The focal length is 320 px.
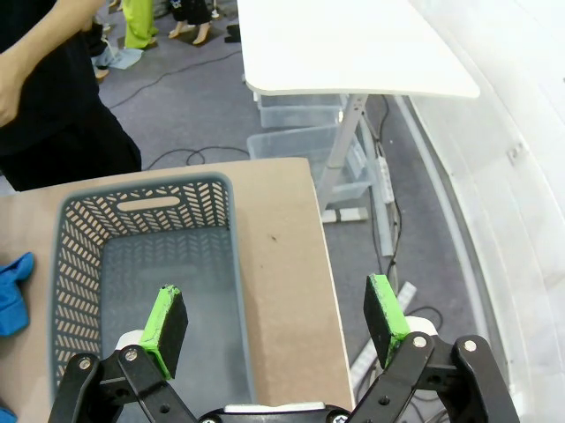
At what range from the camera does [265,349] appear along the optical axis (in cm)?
39.1

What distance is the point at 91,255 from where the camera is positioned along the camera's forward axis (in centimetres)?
39.6

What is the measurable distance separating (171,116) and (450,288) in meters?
1.75

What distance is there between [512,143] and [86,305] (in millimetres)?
1475

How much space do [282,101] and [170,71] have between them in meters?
0.82

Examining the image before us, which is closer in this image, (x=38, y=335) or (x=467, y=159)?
(x=38, y=335)

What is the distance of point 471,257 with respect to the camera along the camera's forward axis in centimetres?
141.3

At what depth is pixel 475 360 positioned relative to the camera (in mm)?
77

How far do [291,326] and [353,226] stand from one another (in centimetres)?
114.4

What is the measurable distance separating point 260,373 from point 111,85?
6.989ft

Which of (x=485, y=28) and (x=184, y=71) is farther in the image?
(x=184, y=71)

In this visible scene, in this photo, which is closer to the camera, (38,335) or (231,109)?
(38,335)

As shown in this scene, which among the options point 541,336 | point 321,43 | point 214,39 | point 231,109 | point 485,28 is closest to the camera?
point 321,43

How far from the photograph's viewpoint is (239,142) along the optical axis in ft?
5.47

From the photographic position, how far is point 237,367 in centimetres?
37.9

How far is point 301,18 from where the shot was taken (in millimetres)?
745

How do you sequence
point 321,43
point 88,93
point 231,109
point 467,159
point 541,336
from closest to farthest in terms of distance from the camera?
point 88,93, point 321,43, point 541,336, point 467,159, point 231,109

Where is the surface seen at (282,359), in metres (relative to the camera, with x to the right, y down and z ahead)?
(0.000, 0.180, 0.386)

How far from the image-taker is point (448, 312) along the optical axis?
1326mm

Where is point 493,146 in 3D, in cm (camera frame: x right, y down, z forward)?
(94.2, -32.6, 119.3)

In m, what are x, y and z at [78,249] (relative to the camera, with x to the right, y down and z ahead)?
(-0.268, 0.040, 0.362)

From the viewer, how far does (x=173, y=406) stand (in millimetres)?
72

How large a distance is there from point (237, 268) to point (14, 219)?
1.525ft
